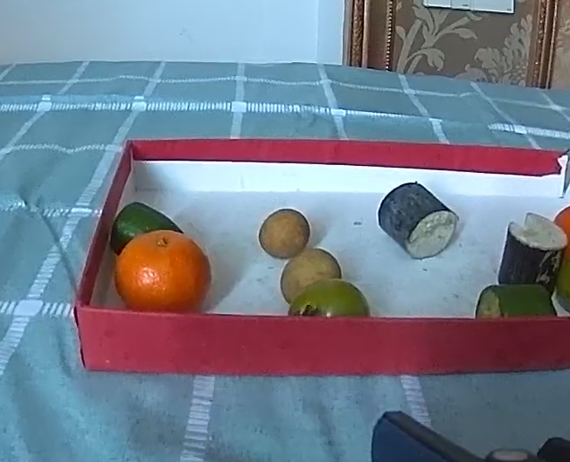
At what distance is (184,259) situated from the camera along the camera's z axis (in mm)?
283

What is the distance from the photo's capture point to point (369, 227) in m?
0.39

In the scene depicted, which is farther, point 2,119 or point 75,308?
point 2,119

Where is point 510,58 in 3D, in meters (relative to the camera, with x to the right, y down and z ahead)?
(0.391, -0.288, 1.034)

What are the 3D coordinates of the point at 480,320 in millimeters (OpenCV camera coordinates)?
(82, 36, 259)

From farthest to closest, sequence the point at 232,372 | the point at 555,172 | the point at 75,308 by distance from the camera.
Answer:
the point at 555,172 > the point at 232,372 > the point at 75,308

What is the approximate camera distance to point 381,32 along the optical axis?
0.94 metres

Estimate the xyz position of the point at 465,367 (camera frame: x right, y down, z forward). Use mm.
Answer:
(81, 58, 274)

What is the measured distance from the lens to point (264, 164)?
419mm

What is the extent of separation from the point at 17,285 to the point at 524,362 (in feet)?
0.82

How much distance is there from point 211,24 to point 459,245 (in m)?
0.68

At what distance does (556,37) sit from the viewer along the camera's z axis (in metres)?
1.07

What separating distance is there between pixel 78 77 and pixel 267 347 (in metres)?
0.50

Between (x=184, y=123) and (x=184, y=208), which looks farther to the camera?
(x=184, y=123)

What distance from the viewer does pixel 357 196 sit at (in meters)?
0.42

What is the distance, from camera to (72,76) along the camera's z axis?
667mm

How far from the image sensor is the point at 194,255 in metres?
0.29

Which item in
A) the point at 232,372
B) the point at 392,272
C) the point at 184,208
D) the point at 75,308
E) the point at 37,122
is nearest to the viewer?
the point at 75,308

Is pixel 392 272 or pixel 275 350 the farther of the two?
pixel 392 272

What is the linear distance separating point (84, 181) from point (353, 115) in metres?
0.26

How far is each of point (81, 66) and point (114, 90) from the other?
11.3 cm

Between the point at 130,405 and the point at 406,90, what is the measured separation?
20.04 inches

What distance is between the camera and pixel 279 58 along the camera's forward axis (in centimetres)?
100.3
